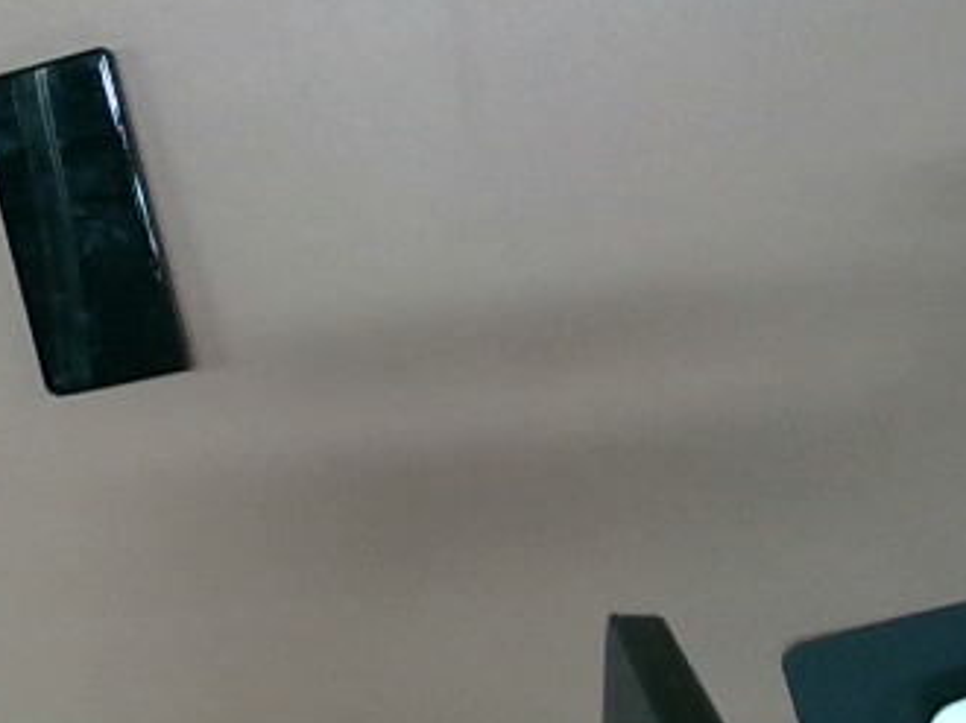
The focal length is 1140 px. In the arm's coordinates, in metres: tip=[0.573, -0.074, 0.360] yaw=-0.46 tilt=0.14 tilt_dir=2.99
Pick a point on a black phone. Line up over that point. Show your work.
Black phone: at (54, 121)
Going straight down, the gripper lands at: (429, 239)
Error right in the picture ≈ -0.174 m
Error up in the picture ≈ 0.057 m
Picture right, in the arm's axes = (cos(yaw), sin(yaw)) = (cos(-0.46), sin(-0.46)) = (0.896, -0.444)
Picture up, in the arm's axes = (-sin(yaw), cos(yaw)) = (0.444, 0.896)
Move = error right × picture right + error up × picture up = -0.174 × (0.896, -0.444) + 0.057 × (0.444, 0.896) = (-0.131, 0.128) m
New position = tip + move = (0.573, -0.074) + (-0.131, 0.128) = (0.442, 0.054) m
Length of the move = √((-0.131)² + 0.128²) = 0.183 m
Lined up before the move (within 0.02 m)? 0.183 ≥ 0.02, so no
